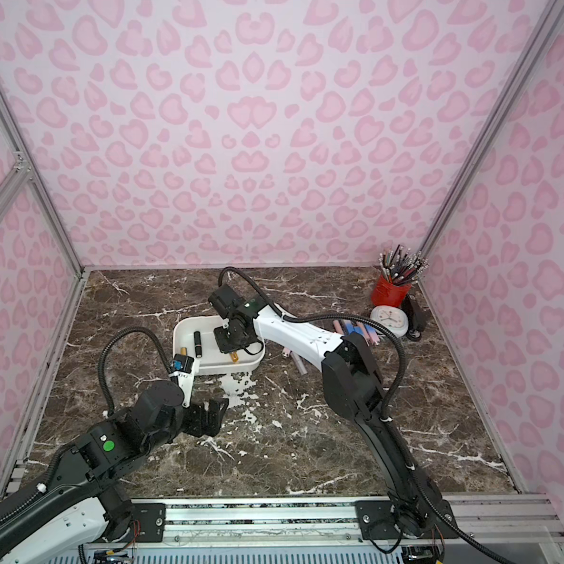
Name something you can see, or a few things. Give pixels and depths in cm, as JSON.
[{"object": "aluminium base rail", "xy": [478, 522], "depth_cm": 75.7}, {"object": "black object behind clock", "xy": [417, 316], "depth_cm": 104.2}, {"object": "bundle of pens", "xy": [399, 266], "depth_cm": 104.9}, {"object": "red pen holder cup", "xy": [384, 293], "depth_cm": 106.1}]
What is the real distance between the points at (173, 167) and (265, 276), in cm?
45.8
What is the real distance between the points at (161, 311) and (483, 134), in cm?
100.0
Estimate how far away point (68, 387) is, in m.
0.959
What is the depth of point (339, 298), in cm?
114.6
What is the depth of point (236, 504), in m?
0.782
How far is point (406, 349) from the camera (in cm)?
103.0
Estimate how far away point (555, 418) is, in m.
0.767
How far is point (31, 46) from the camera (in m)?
0.779
